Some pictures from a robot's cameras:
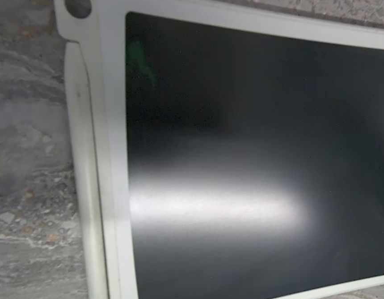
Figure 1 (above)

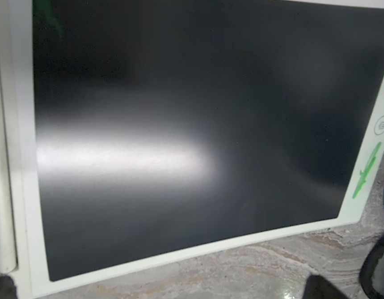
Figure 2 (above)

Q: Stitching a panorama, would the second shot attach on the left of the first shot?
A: no
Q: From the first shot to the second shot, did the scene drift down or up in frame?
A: up
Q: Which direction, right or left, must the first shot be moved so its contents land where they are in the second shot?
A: left
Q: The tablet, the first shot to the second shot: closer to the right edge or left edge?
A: left edge
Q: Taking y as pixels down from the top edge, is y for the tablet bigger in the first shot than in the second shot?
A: yes
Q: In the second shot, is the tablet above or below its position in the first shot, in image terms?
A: above
